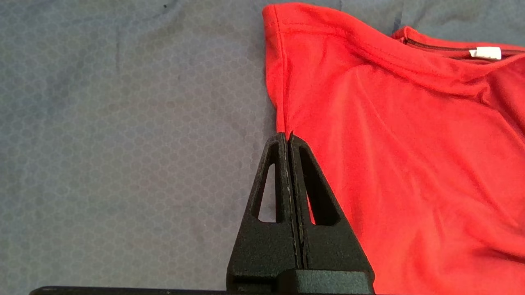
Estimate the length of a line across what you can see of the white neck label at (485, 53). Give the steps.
True span ~ 3.1 cm
Edges: (470, 53), (501, 53)
Span in pixels = 501 - 470 = 31 px
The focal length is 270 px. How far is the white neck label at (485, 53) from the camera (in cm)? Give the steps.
Distance = focal length * true span / span in pixels = 270 * 3.1 / 31 = 27.0 cm
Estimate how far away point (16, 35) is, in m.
0.185
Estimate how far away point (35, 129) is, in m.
0.184
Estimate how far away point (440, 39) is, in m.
0.268
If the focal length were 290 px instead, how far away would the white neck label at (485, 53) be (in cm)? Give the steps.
Distance = focal length * true span / span in pixels = 290 * 3.1 / 31 = 29.0 cm
